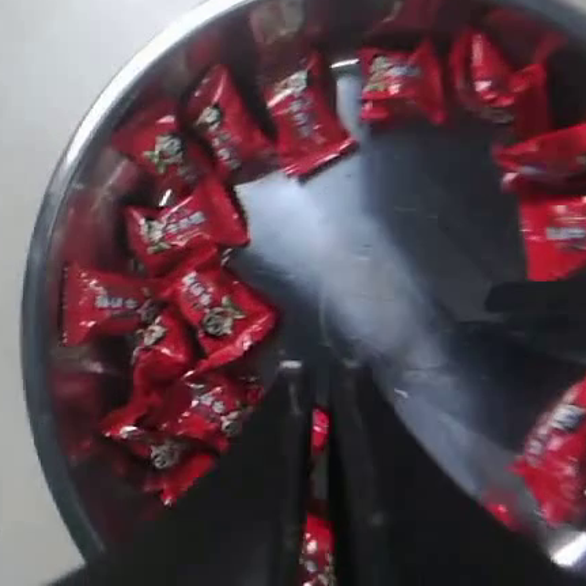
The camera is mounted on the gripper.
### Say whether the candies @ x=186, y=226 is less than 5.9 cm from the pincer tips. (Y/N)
N

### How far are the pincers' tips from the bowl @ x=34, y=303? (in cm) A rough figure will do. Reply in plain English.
Roughly 15 cm.

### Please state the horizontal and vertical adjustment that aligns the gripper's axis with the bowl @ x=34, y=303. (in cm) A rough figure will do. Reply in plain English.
The gripper should go 10 cm left and 3 cm down.

